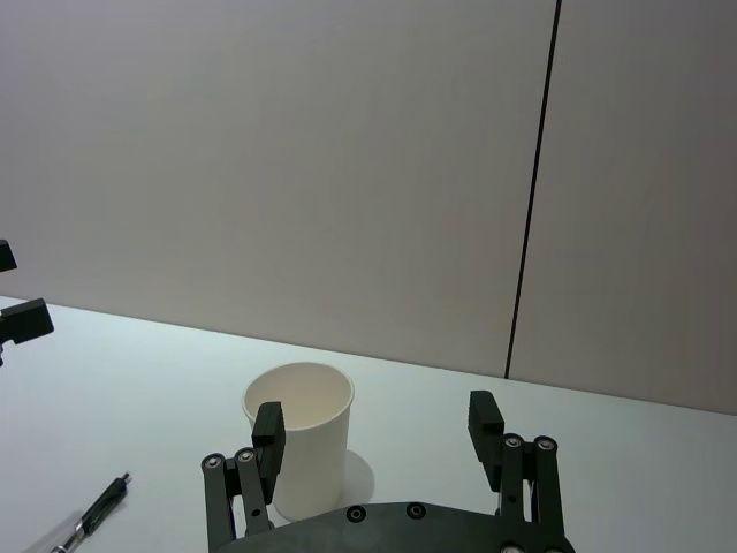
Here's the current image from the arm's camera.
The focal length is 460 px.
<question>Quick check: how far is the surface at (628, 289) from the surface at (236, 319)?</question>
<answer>47.4 cm</answer>
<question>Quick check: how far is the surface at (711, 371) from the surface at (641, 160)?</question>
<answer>23.8 cm</answer>
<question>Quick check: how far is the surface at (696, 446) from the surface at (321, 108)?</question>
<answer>50.5 cm</answer>
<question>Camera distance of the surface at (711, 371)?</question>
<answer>46.8 cm</answer>
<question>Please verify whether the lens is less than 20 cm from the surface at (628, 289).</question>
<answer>no</answer>
